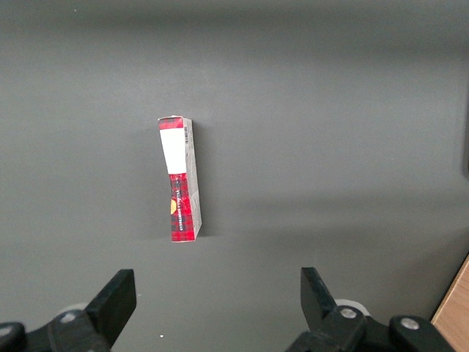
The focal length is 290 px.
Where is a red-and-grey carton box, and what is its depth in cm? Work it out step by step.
Position in the image: (181, 180)
Edges: (174, 115), (188, 241)
Size in pixels = sqrt((188 - 174)^2 + (241 - 115)^2) = 127 px
Real size ≈ 21.5 cm
Depth = focal length * real size / size in pixels = 290 * 21.5 / 127 = 49.1 cm
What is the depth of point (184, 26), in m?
0.485
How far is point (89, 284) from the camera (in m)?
0.582
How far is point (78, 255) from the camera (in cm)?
56.3
